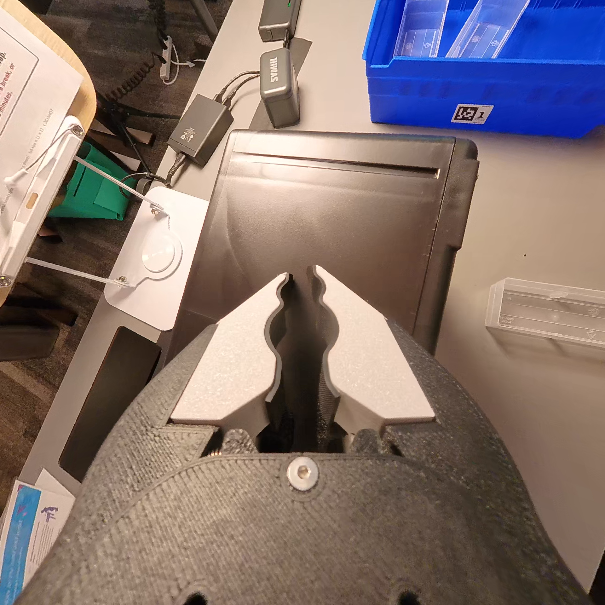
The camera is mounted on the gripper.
For the surface at (500, 356) versus the surface at (296, 138), closer to the camera is the surface at (296, 138).
The surface at (224, 100) sits 435 millimeters from the camera.
The camera's distance to the surface at (445, 434) comes out to 61 millimeters.
In this image, the depth of the surface at (85, 236) is roughly 1621 millimeters.
